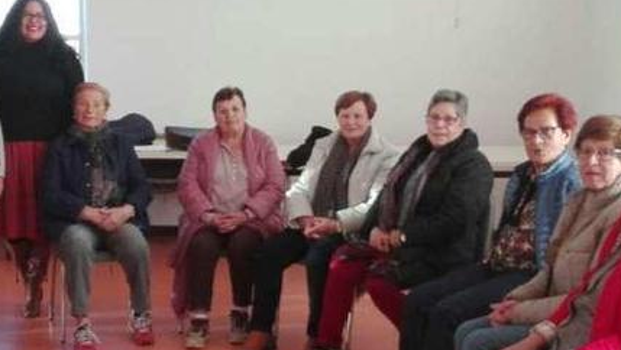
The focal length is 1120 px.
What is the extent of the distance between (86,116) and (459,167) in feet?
5.65

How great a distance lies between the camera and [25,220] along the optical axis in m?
5.12

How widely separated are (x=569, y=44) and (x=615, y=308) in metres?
5.09

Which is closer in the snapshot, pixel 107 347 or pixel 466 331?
pixel 466 331

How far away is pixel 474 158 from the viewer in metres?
4.16

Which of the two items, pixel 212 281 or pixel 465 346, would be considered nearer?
pixel 465 346

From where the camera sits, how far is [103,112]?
4952mm

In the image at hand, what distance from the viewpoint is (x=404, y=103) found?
755cm

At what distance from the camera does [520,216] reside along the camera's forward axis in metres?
3.76

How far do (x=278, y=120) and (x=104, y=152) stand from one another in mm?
2774

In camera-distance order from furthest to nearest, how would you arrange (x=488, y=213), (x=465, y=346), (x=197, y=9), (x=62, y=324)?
(x=197, y=9) > (x=62, y=324) > (x=488, y=213) > (x=465, y=346)

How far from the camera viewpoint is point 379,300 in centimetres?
428

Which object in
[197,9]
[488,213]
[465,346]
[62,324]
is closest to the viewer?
[465,346]

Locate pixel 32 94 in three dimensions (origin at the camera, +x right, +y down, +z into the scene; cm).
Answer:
(-128, -37, 508)

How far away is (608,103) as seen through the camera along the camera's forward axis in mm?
6949

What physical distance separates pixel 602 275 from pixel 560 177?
2.59 ft

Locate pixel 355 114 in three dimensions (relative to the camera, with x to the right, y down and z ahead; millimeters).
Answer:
(187, -252, 4723)

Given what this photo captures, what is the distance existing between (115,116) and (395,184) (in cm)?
361

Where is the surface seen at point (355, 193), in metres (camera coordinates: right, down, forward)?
(0.19, 0.08, 4.74)

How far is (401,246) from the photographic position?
13.8 ft

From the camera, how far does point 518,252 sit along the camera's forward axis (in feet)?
12.4

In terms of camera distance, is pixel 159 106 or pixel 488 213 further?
pixel 159 106

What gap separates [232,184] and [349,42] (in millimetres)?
2802
